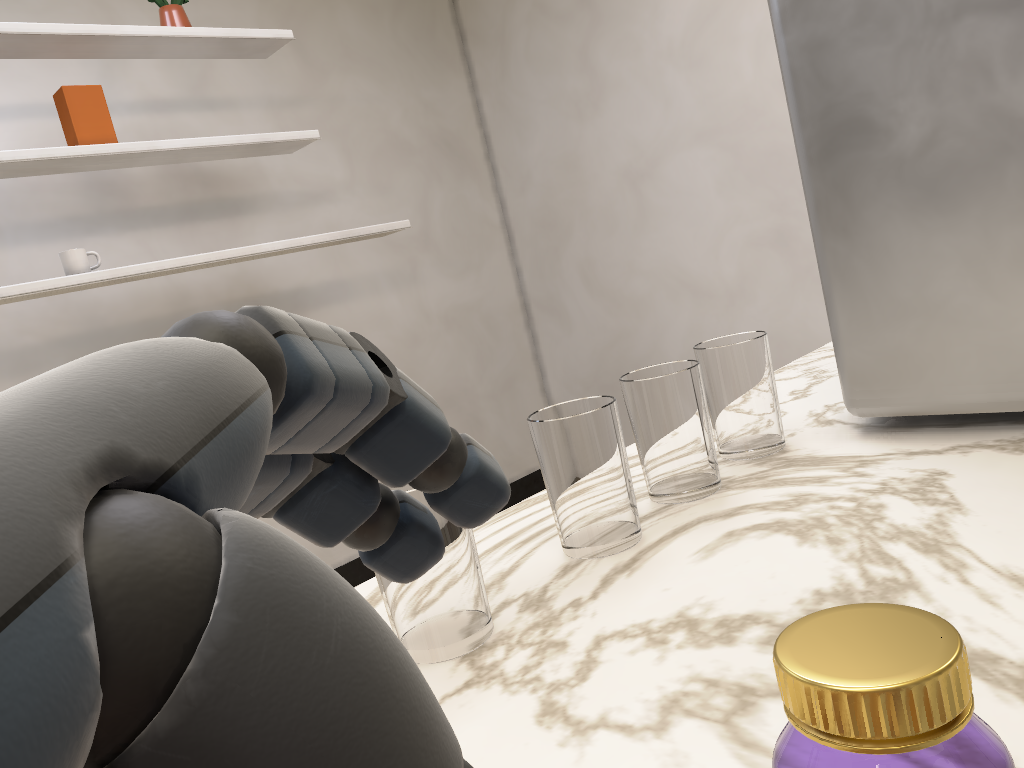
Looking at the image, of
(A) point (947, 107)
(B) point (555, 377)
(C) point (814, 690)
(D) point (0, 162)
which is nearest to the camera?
(C) point (814, 690)

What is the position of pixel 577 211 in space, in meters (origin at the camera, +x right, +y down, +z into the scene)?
(0.307, -0.808, 3.945)

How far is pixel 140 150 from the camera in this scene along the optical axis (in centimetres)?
242.2

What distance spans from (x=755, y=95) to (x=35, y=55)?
2.423 metres

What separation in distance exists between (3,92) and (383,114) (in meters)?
1.534

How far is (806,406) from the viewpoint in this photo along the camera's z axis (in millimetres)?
806

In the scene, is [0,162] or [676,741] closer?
[676,741]

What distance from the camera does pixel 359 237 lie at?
298.6 cm

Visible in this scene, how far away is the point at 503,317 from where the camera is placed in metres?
4.241

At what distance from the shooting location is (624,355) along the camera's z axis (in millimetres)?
3974

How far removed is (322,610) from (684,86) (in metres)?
3.607

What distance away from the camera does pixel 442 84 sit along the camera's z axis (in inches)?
160.20

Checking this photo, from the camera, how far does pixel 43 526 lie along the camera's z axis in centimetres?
6.1

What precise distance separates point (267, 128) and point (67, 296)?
1060 mm

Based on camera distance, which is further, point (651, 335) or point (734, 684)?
point (651, 335)

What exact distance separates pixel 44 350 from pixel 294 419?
10.124ft

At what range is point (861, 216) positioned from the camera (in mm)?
627

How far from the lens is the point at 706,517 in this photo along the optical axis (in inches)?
22.39

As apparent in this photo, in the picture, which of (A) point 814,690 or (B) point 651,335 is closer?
(A) point 814,690

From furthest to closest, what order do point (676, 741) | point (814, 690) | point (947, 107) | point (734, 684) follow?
point (947, 107), point (734, 684), point (676, 741), point (814, 690)

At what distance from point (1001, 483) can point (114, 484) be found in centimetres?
54.3

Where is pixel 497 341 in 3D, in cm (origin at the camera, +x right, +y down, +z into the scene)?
(-7.2, -21.2, 420.2)

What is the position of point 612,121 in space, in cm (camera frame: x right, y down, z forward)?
(43.9, -114.7, 367.8)
